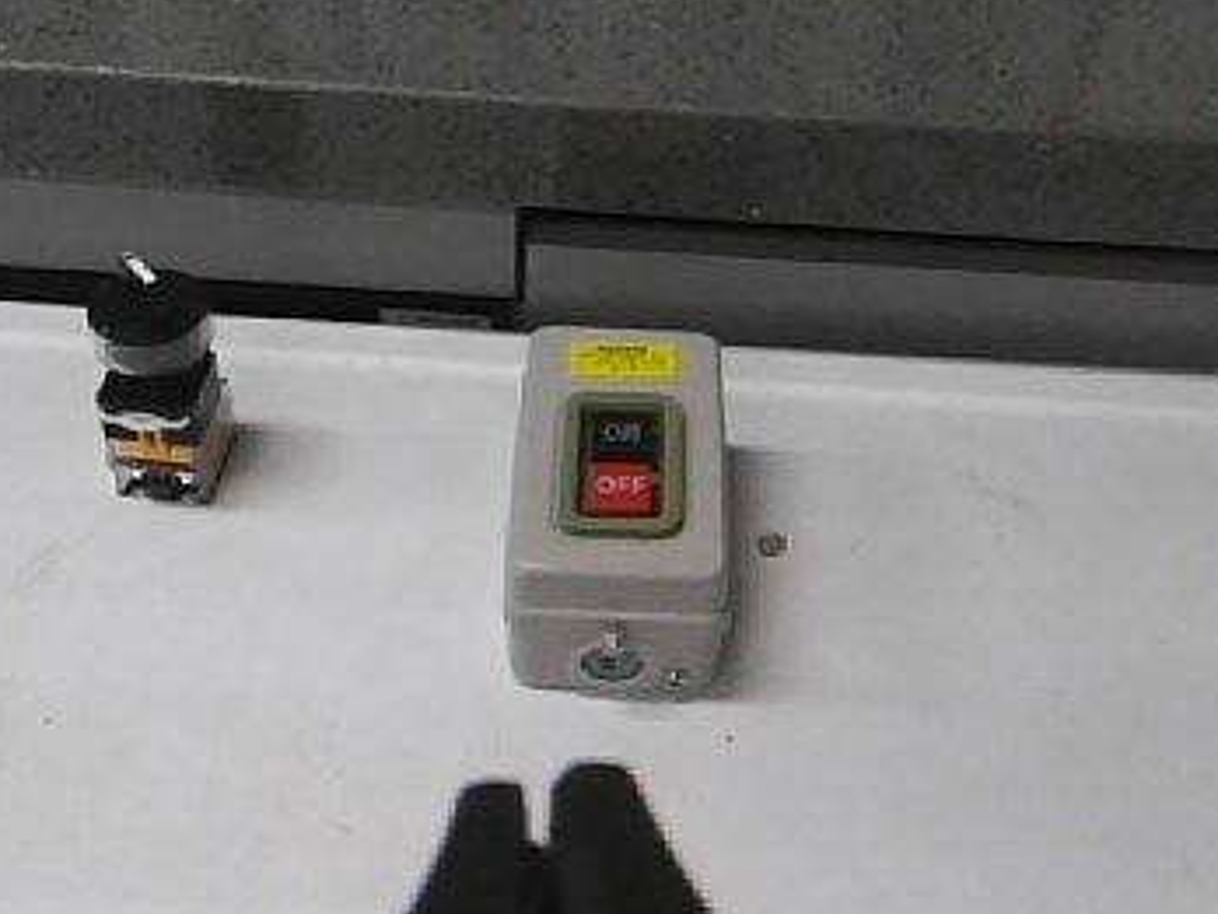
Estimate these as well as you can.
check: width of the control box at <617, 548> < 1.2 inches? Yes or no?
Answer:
No
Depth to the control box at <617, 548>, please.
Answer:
44.3 centimetres, roughly.
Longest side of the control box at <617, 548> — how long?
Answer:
It's 10.7 centimetres long.
